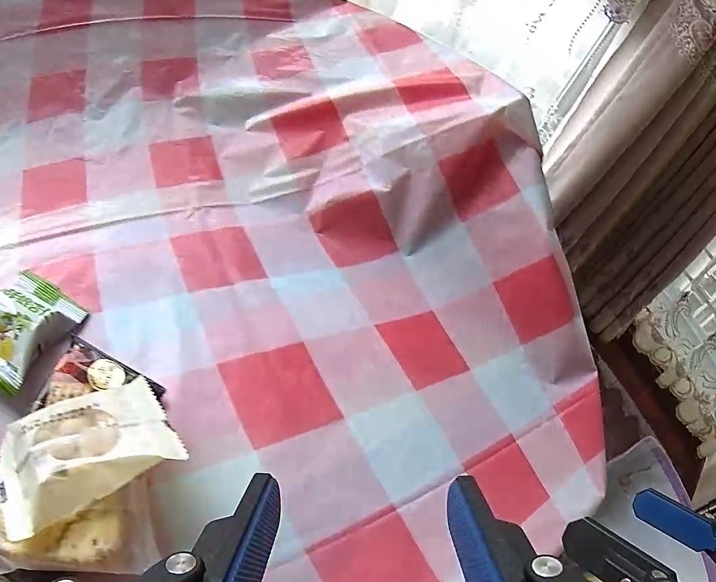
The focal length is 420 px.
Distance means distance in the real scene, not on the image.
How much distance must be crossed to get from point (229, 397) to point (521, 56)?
91.9 cm

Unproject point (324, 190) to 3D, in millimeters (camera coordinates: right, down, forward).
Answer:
(-27, -84, 342)

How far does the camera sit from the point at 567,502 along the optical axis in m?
0.245

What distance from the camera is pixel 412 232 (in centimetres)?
33.7

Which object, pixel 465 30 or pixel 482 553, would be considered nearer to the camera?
pixel 482 553

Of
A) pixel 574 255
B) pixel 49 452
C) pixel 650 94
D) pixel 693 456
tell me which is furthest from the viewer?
pixel 693 456

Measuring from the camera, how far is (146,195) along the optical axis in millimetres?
292

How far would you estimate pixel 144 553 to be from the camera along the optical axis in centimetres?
12.3

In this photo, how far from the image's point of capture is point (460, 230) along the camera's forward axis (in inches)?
13.16

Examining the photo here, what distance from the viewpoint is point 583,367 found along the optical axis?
0.310 m

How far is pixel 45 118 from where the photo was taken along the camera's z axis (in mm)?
275

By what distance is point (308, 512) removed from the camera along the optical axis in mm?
184

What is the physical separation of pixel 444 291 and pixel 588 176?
2.801ft

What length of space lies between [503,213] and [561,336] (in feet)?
0.359

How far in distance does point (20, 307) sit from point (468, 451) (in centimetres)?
28.3

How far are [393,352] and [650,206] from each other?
151.7 centimetres

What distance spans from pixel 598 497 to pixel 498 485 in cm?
11.0

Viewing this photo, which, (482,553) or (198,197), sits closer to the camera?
(482,553)

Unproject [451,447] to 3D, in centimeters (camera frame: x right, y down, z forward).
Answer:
(5.9, 9.6, 24.3)

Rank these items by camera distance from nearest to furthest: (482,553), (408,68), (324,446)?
(482,553), (324,446), (408,68)

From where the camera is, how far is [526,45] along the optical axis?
29.27 inches

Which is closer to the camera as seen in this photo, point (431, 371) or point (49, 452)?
point (49, 452)

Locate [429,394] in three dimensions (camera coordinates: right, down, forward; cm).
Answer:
(4.7, 6.7, 26.6)
